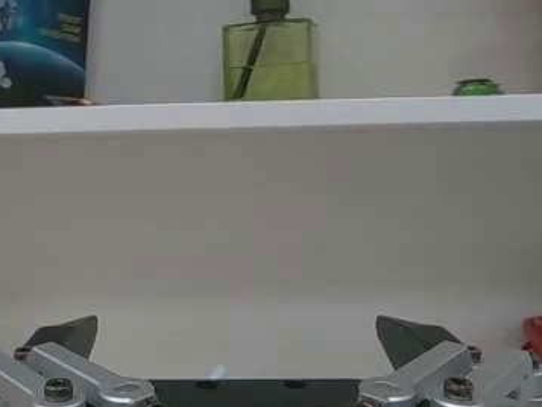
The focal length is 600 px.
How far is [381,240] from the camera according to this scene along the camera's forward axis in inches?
1.49

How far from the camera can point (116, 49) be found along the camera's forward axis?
0.116ft

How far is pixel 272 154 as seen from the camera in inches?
1.46

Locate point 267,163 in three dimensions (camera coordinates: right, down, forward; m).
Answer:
(0.000, -0.002, 0.037)

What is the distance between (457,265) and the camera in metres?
0.038

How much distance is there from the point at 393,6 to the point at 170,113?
0.019 m

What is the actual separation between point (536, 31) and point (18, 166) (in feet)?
0.106

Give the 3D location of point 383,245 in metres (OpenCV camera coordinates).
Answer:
(0.007, 0.003, 0.038)

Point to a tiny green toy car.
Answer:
(477, 87)

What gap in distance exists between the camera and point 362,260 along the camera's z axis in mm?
38

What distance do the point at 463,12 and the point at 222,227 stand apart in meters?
0.019

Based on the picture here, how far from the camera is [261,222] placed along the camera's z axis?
3.7cm

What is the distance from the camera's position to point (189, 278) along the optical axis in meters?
0.037

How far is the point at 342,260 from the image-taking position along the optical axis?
0.124 feet
